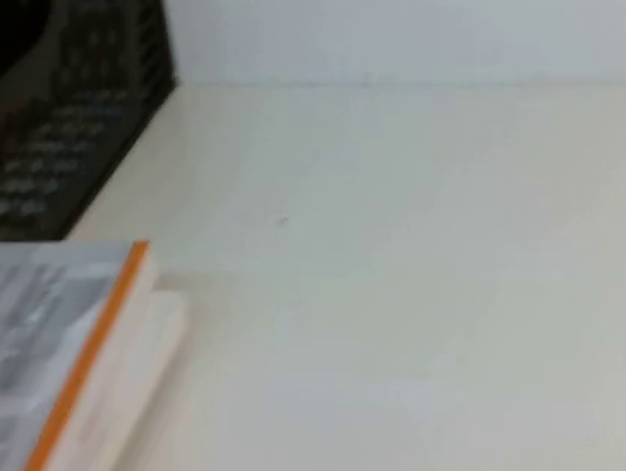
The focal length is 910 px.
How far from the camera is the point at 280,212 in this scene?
49.8 centimetres

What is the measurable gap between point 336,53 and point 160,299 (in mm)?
258

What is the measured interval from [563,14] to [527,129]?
7.2cm

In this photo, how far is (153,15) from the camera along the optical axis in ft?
1.941

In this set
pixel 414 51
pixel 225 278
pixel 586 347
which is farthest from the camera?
pixel 414 51

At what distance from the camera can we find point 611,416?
36.2cm

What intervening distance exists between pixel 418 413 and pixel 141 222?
207 millimetres

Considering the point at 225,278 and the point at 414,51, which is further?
the point at 414,51

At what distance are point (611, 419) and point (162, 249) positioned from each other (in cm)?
24.0

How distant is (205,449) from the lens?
362 millimetres

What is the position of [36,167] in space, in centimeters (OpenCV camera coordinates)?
(-14.0, -3.4, 46.5)

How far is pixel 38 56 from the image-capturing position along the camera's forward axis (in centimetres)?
45.9

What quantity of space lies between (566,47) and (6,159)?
1.100 ft

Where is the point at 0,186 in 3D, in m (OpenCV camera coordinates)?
(-0.148, -0.023, 0.435)

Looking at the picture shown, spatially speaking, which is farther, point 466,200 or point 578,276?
point 466,200

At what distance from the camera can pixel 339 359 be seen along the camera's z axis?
15.74 inches

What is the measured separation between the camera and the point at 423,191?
1.652 feet

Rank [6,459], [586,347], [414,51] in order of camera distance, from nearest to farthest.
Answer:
[6,459] < [586,347] < [414,51]

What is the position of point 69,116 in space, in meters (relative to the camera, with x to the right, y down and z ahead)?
(-0.130, -0.064, 0.495)

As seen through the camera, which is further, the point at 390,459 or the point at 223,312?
the point at 223,312

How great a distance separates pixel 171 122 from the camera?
1.946 ft

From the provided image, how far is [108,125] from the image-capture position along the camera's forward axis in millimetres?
540

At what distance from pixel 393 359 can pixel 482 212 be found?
12.2 centimetres
